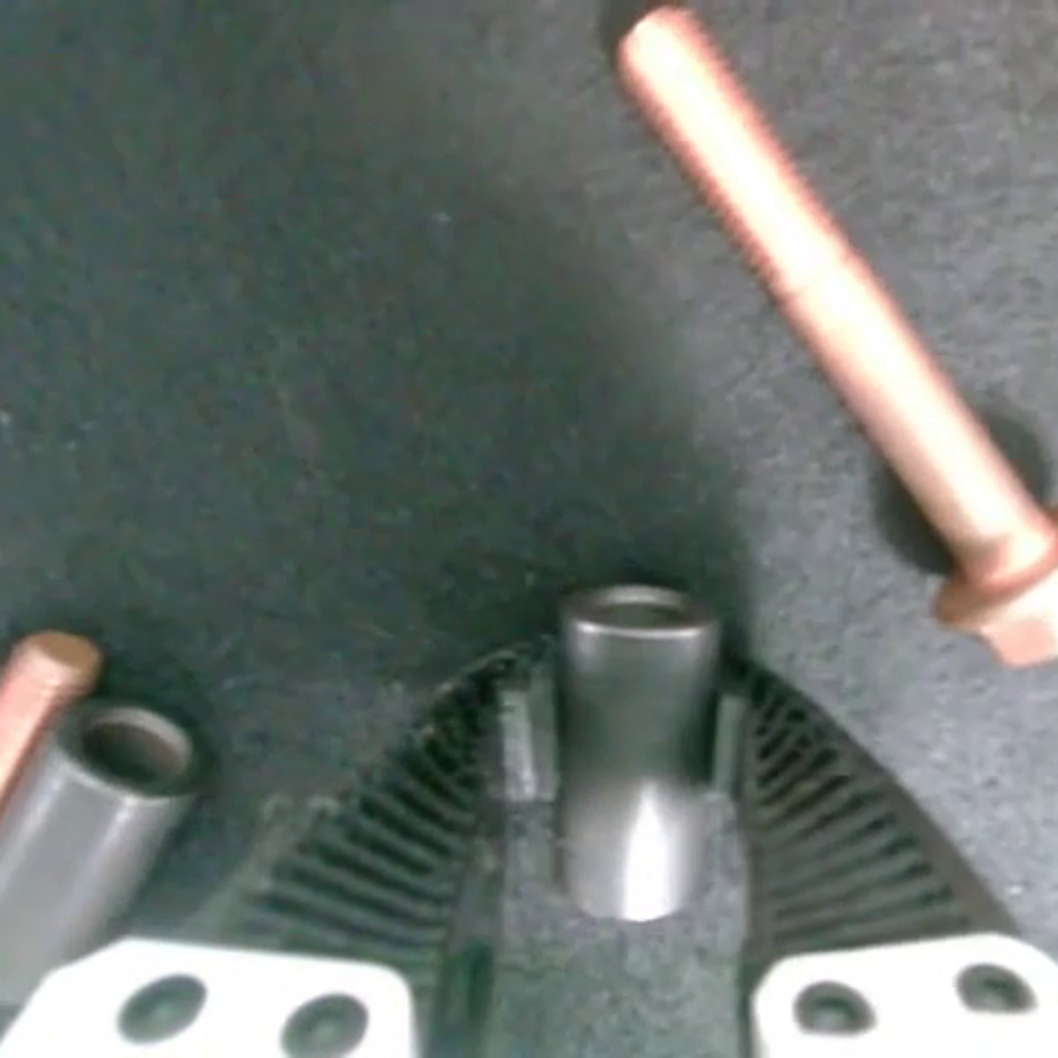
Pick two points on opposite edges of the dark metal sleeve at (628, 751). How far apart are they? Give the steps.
True size ~ 1.7 cm
Edges: (561, 751), (709, 753)
Apparent size = sqrt((709 - 561)**2 + (753 - 751)**2) = 148 px
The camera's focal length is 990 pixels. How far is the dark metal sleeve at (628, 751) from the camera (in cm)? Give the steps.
Distance from the camera = focal length * true size / apparent size = 990 * 1.7 / 148 = 11.4 cm
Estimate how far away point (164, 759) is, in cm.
12.8
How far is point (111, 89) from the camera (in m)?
0.110
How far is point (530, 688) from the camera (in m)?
0.116
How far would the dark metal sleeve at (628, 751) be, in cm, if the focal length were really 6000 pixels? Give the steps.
Distance from the camera = focal length * true size / apparent size = 6000 * 1.7 / 148 = 68.9 cm
